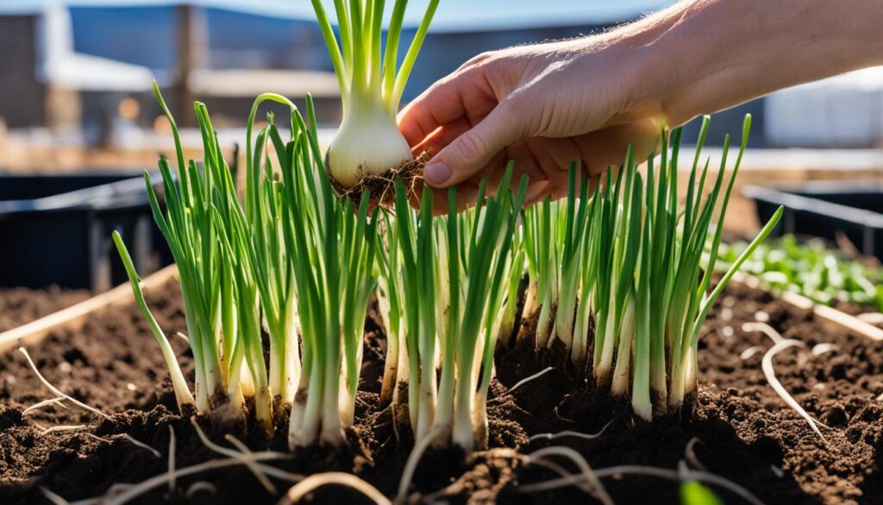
The young onion seedling at (634, 275) is at a depth of 80.3 cm.
In this image, the depth of the clump of green onion at (268, 279) is roughly 76.4 cm.
Measured point to point, the young onion seedling at (634, 275) and the clump of green onion at (268, 279) are 23.4 cm apart.
The real-world length of the clump of green onion at (268, 279) comes to approximately 21.3 cm.
